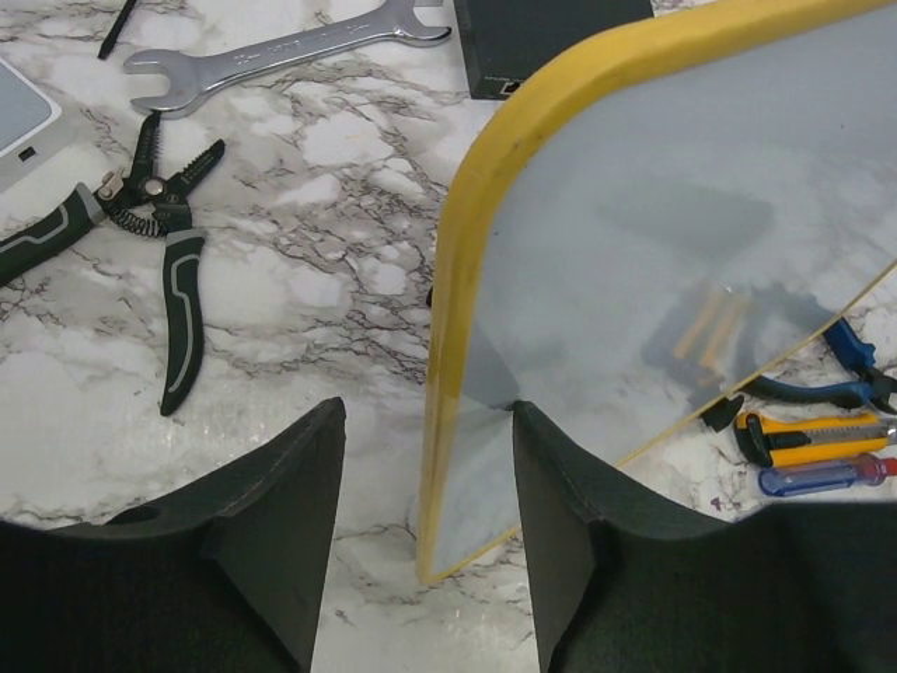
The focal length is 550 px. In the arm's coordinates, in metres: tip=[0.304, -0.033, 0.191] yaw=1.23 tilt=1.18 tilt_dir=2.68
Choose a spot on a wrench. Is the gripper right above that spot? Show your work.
Wrench: at (194, 76)
Going straight down, the gripper lands at: (428, 412)
Error right in the image ≈ -0.112 m
Error up in the image ≈ 0.228 m
Image right, in the arm's axes = (cos(yaw), sin(yaw)) = (cos(1.23), sin(1.23)) = (0.334, 0.942)
Image up, in the arm's axes = (-sin(yaw), cos(yaw)) = (-0.942, 0.334)
Move = error right · image right + error up · image up = -0.112 · (0.334, 0.942) + 0.228 · (-0.942, 0.334) = (-0.252, -0.029) m
New position = tip + move = (0.304, -0.033) + (-0.252, -0.029) = (0.052, -0.062) m
Distance to move = √((-0.252)² + (-0.029)²) = 0.254 m
Lined up (within 0.02 m)? 0.254 ≥ 0.02, so no
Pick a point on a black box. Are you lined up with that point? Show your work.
Black box: at (509, 35)
Going straight down, the gripper lands at: (428, 412)
Error right in the image ≈ 0.089 m
Error up in the image ≈ 0.295 m
Image right, in the arm's axes = (cos(yaw), sin(yaw)) = (cos(1.23), sin(1.23)) = (0.334, 0.942)
Image up, in the arm's axes = (-sin(yaw), cos(yaw)) = (-0.942, 0.334)
Move = error right · image right + error up · image up = 0.089 · (0.334, 0.942) + 0.295 · (-0.942, 0.334) = (-0.248, 0.182) m
New position = tip + move = (0.304, -0.033) + (-0.248, 0.182) = (0.056, 0.149) m
Distance to move = √((-0.248)² + 0.182²) = 0.308 m
Lined up (within 0.02 m)? 0.308 ≥ 0.02, so no
